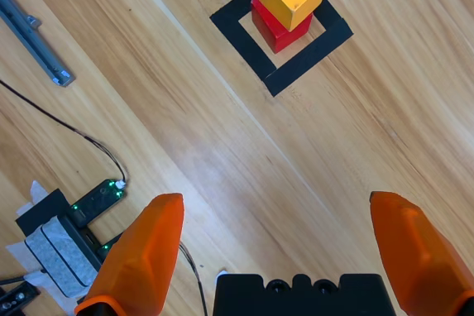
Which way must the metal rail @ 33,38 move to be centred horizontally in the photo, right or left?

Right

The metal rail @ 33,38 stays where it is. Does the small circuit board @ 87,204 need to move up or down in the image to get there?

Up

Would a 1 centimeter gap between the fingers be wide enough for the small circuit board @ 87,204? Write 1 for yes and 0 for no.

0

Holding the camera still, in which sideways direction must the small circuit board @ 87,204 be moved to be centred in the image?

Right

